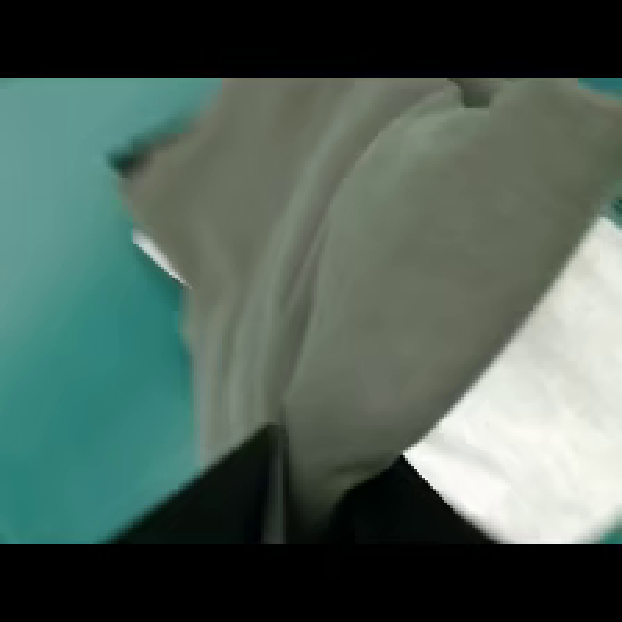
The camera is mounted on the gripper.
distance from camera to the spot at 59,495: 19.3 in
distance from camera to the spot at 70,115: 19.3 in
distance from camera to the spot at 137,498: 18.4 in
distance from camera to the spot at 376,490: 4.9 in
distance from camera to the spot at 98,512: 18.8 in
